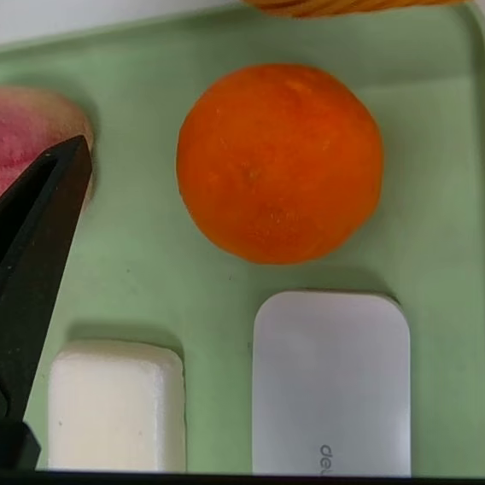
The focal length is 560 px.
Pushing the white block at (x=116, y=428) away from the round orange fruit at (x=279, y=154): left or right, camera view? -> Left.
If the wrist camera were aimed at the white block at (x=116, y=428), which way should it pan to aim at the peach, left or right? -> Left.
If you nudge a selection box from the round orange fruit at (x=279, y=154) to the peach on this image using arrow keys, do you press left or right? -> Left.
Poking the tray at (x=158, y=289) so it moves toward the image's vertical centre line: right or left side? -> Left.
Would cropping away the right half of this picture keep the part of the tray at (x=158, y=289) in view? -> Yes.
